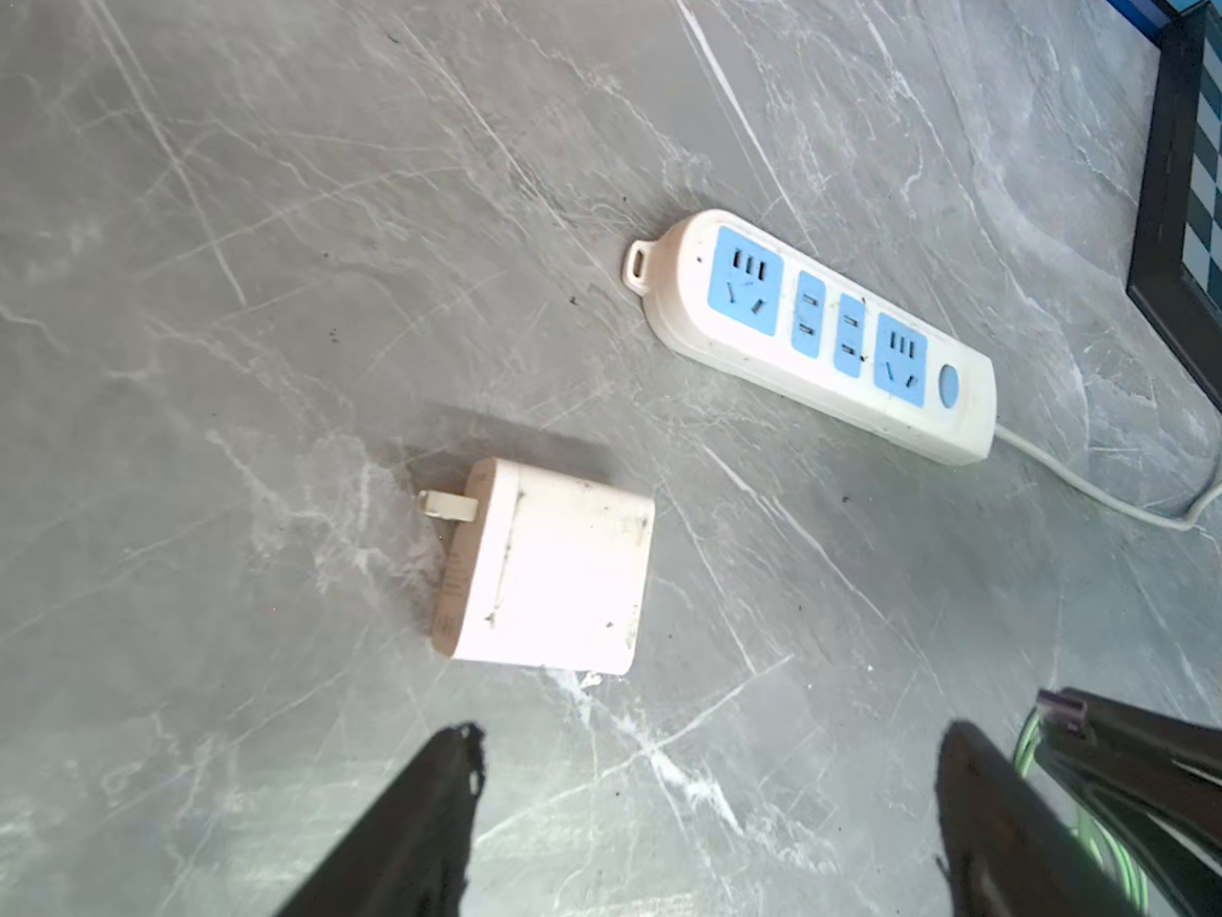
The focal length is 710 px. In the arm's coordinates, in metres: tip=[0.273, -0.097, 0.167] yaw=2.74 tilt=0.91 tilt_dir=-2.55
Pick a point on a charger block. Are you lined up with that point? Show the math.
Charger block: at (551, 561)
Spot straight below the gripper: (444, 660)
Gap right in the picture ~ 0.026 m
Gap up in the picture ~ 0.025 m
Picture right, in the arm's axes = (cos(yaw), sin(yaw)) = (cos(2.74), sin(2.74)) = (-0.920, 0.391)
Picture up, in the arm's axes = (-sin(yaw), cos(yaw)) = (-0.391, -0.920)
Move = gap right * picture right + gap up * picture up = 0.026 * (-0.920, 0.391) + 0.025 * (-0.391, -0.920) = (-0.034, -0.013) m
Target = tip + move = (0.273, -0.097) + (-0.034, -0.013) = (0.239, -0.110) m
Length of the move = sqrt((-0.034)**2 + (-0.013)**2) = 0.036 m
Lined up (within 0.02 m)? 0.036 >= 0.02, so no
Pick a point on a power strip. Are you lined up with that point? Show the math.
Power strip: at (824, 338)
Spot straight below the gripper: (444, 660)
Gap right in the picture ~ 0.142 m
Gap up in the picture ~ 0.109 m
Picture right, in the arm's axes = (cos(yaw), sin(yaw)) = (cos(2.74), sin(2.74)) = (-0.920, 0.391)
Picture up, in the arm's axes = (-sin(yaw), cos(yaw)) = (-0.391, -0.920)
Move = gap right * picture right + gap up * picture up = 0.142 * (-0.920, 0.391) + 0.109 * (-0.391, -0.920) = (-0.173, -0.045) m
Target = tip + move = (0.273, -0.097) + (-0.173, -0.045) = (0.100, -0.142) m
Length of the move = sqrt((-0.173)**2 + (-0.045)**2) = 0.179 m
Lined up (within 0.02 m)? 0.179 >= 0.02, so no
